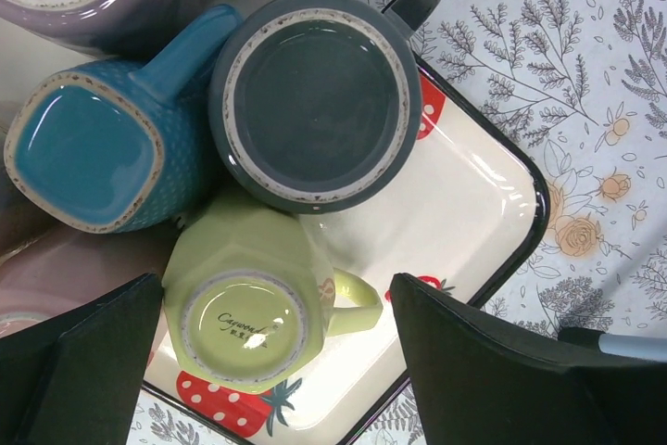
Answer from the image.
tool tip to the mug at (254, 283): 0.012 metres
